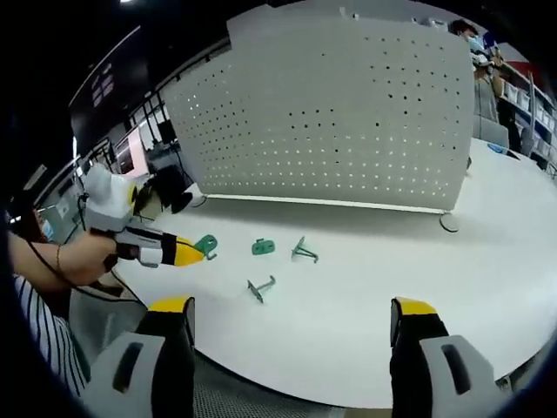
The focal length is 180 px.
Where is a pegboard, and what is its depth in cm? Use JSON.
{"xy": [341, 109], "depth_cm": 26.7}
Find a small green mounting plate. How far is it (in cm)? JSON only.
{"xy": [264, 246], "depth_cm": 34.0}
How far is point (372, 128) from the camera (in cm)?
26.9
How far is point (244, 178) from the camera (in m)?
0.454
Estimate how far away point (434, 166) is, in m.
0.256
